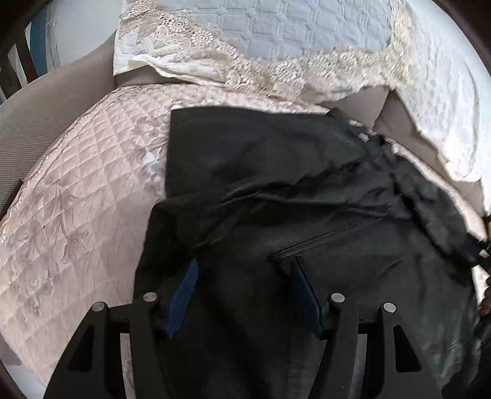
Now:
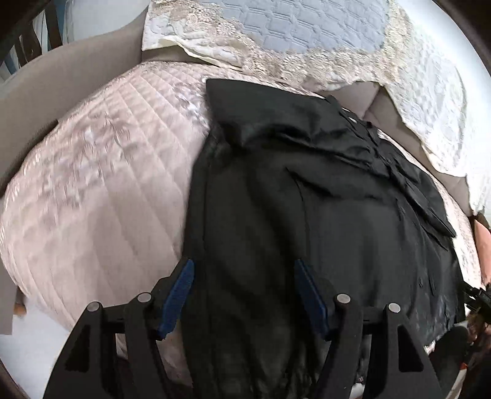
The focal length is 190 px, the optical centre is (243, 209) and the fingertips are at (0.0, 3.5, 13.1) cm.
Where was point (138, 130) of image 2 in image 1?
[83, 206]
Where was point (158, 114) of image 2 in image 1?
[106, 177]
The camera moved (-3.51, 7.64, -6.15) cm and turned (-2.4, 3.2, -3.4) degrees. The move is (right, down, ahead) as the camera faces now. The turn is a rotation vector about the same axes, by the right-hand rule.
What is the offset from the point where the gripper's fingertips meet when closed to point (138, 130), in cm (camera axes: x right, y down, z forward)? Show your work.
In image 1: (83, 206)
Lens distortion: too large to triangulate
Depth ≈ 18.4 cm
Right of the camera ≈ -12.3 cm
Down from the camera ≈ -9.3 cm
Offset = (right, down, depth) - fingertips = (-12.3, -9.3, 18.4) - (0.0, 3.5, 13.1) = (-12.3, -12.8, 5.3) cm
Between the fingers? no
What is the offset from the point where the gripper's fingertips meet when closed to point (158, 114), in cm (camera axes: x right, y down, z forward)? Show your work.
In image 1: (106, 177)
Lens distortion: too large to triangulate
Depth ≈ 20.7 cm
Right of the camera ≈ -11.1 cm
Down from the camera ≈ -12.4 cm
Offset = (right, down, depth) - fingertips = (-11.1, -12.4, 20.7) - (0.0, 3.5, 13.1) = (-11.1, -15.9, 7.6) cm
Between the fingers? no
